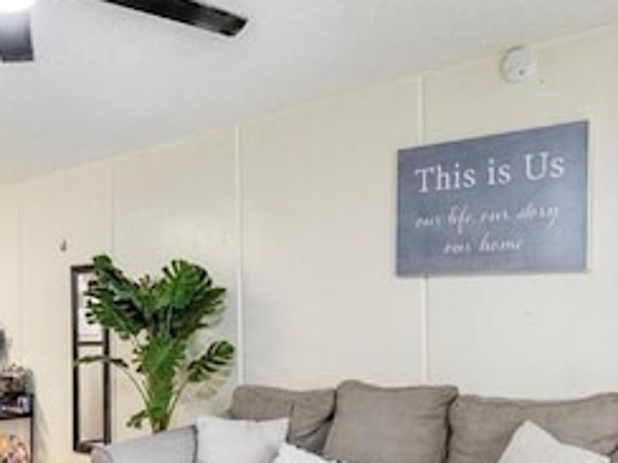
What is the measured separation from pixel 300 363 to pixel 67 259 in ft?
7.67

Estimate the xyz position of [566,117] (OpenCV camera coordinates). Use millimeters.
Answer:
(1090, -463, 2995)

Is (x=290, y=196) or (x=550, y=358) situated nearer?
(x=550, y=358)

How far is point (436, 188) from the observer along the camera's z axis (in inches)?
131

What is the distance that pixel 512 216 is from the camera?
3.07 metres

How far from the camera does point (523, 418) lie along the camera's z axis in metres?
2.64

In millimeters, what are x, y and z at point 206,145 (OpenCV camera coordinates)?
(-609, -491, 4462)

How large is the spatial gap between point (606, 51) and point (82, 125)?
289cm

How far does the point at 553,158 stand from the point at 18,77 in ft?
8.23

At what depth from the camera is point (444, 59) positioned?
332cm

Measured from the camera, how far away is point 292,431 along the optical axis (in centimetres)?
331

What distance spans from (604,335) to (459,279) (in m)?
0.71

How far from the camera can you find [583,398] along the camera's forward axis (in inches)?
104

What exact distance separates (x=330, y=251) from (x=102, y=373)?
86.7 inches

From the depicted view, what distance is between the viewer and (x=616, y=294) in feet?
9.06

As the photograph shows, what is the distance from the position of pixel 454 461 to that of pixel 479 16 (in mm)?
1768

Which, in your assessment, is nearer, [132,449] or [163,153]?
[132,449]

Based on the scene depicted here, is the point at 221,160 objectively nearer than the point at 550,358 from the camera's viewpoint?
No

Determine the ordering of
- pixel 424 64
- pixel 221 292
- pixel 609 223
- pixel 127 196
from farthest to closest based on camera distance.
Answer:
pixel 127 196 → pixel 221 292 → pixel 424 64 → pixel 609 223

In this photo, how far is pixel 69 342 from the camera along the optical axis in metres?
5.20

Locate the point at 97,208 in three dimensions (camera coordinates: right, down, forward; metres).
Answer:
(-1.47, -0.12, 5.14)

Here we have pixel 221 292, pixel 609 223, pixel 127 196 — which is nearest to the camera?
pixel 609 223

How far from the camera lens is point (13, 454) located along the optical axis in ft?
17.1
